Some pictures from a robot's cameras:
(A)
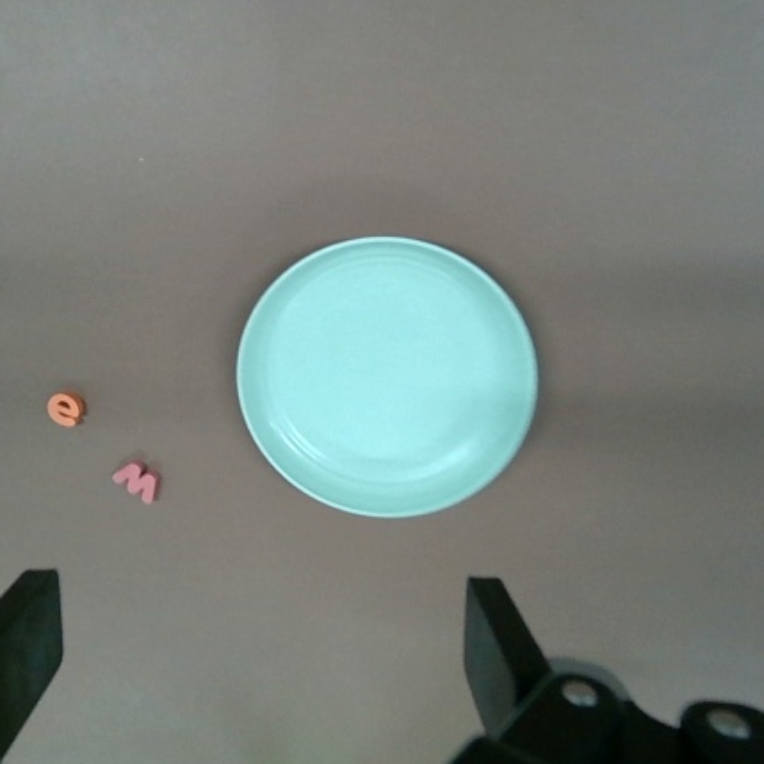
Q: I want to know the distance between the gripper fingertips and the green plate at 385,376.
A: around 0.325 m
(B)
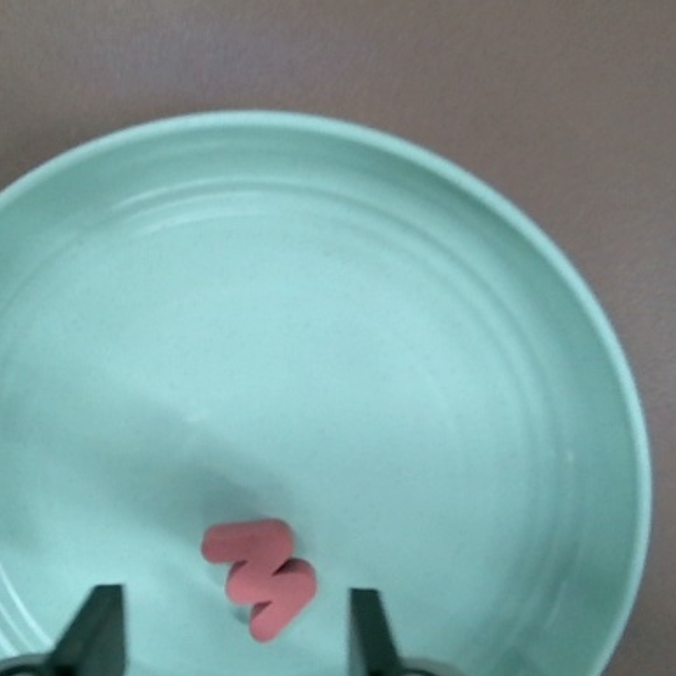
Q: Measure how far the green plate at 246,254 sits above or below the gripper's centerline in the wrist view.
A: up by 0.090 m
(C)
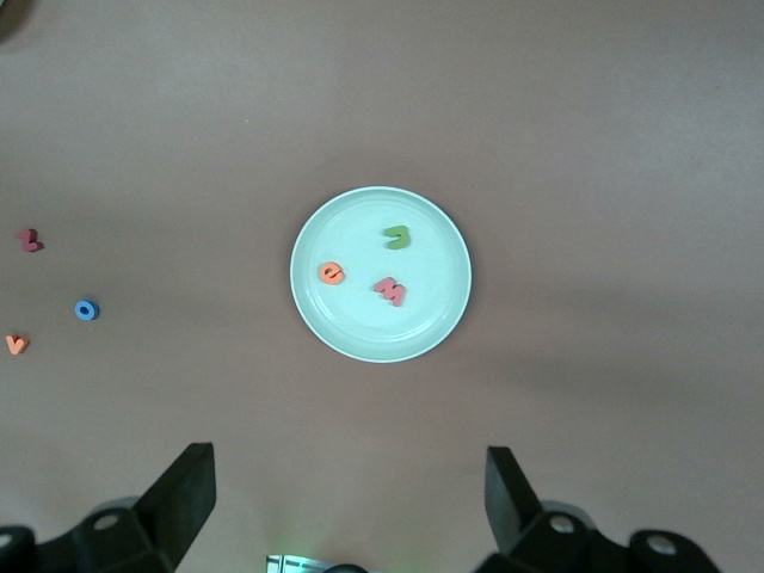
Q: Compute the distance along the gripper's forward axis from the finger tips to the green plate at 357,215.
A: around 0.357 m
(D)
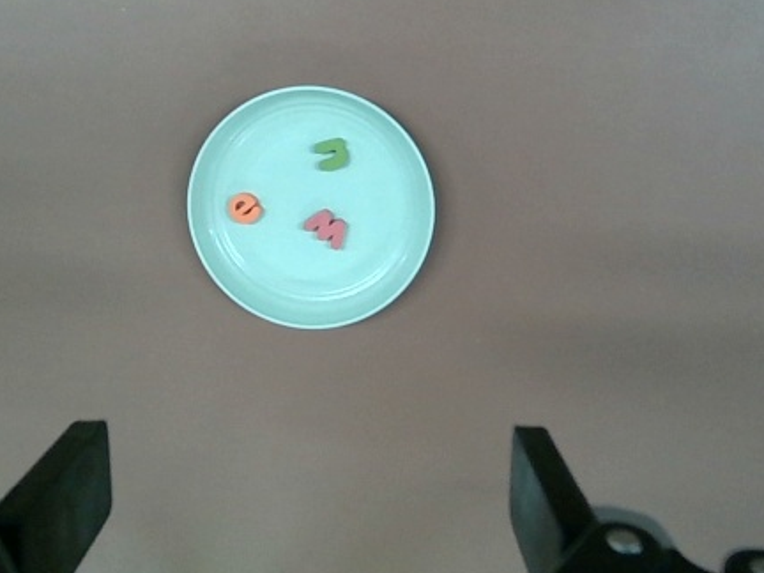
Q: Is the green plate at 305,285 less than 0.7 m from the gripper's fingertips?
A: yes
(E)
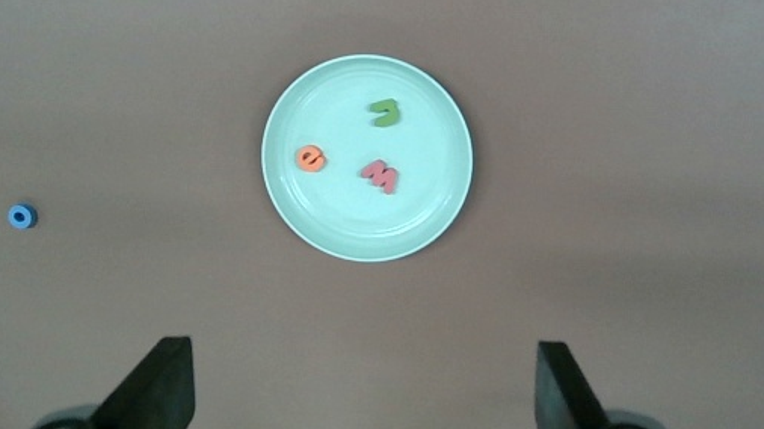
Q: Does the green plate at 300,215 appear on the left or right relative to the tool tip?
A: left
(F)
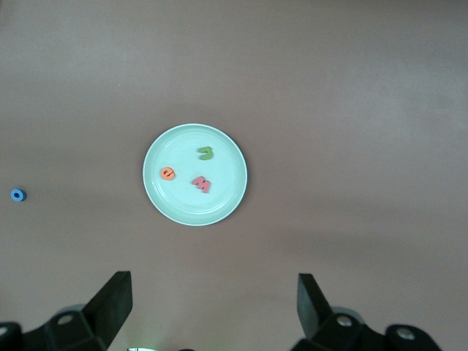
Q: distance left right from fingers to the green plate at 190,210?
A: left by 0.077 m
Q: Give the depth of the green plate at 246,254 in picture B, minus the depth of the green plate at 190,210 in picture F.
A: -0.397 m
